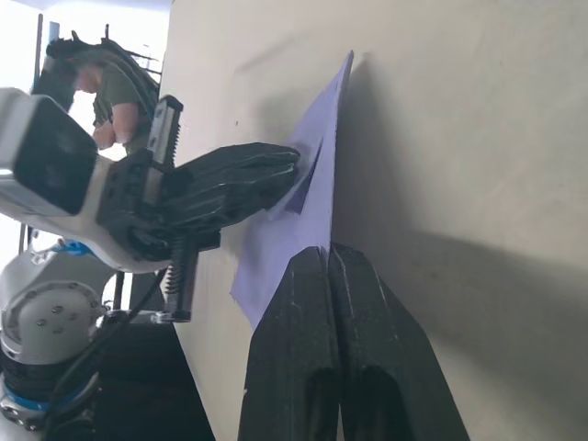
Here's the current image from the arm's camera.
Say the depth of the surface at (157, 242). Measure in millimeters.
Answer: 179 mm.
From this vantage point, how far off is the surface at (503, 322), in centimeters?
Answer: 7.7 cm.
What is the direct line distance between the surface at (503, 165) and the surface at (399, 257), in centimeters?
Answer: 3.7 cm.
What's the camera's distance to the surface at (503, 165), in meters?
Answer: 0.080 m.
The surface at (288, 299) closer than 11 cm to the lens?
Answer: Yes.
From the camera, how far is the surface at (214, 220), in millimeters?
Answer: 163 mm.
